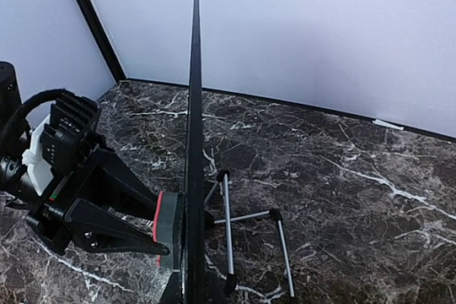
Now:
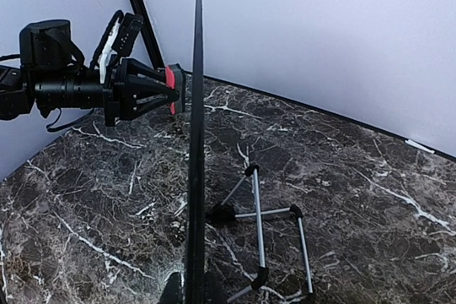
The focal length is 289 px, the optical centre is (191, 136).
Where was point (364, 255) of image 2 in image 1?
[341, 242]
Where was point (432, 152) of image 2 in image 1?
[401, 128]
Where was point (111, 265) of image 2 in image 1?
[91, 283]
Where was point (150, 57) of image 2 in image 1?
[111, 71]
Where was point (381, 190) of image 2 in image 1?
[352, 174]
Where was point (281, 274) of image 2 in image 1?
[258, 272]
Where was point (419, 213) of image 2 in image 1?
[394, 192]
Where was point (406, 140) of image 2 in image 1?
[373, 120]
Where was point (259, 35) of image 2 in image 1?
[212, 35]
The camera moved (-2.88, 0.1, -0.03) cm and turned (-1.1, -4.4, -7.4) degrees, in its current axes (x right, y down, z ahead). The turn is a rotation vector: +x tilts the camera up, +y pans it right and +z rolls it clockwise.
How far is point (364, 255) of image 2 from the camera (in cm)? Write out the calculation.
Same point in image 1: (341, 242)
Lens distortion: too large to triangulate
Estimated depth: about 32.6 cm
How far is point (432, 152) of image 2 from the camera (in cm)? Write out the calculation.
Same point in image 1: (401, 128)
Lens distortion: too large to triangulate
Estimated depth: about 41.4 cm
